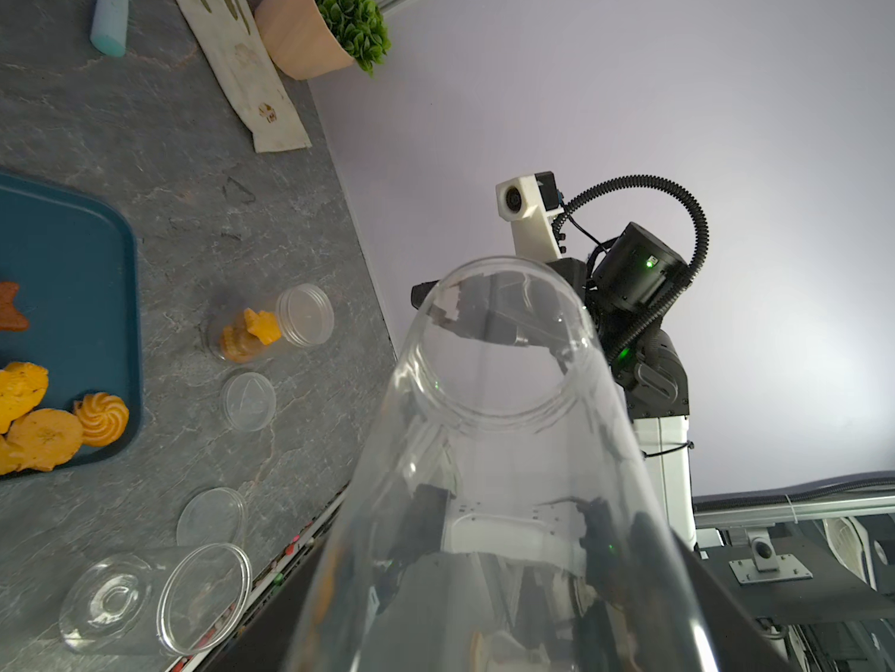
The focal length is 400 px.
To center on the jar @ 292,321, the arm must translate left.
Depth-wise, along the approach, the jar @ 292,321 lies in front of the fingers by twelve inches.
